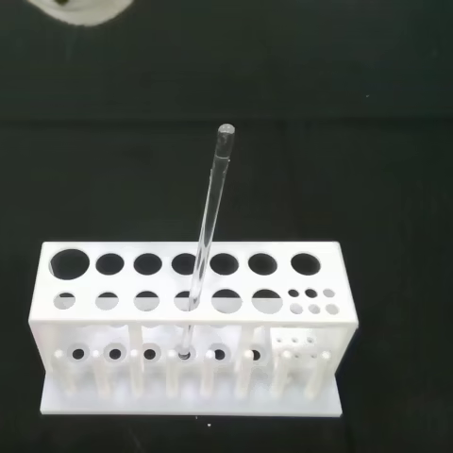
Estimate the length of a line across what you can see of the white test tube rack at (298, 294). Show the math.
Actual size ~ 22.5 cm
Edges: (30, 326), (355, 329)
Size in pixels = sqrt((355 - 30)**2 + (329 - 326)**2) = 325 px
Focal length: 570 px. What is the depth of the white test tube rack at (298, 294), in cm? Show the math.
Distance = focal length * actual size / size in pixels = 570 * 22.5 / 325 = 39.5 cm
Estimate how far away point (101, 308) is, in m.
0.419
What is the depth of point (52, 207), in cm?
58.9
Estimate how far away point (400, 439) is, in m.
0.432
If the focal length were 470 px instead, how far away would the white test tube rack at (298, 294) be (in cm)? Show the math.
Distance = focal length * actual size / size in pixels = 470 * 22.5 / 325 = 32.5 cm
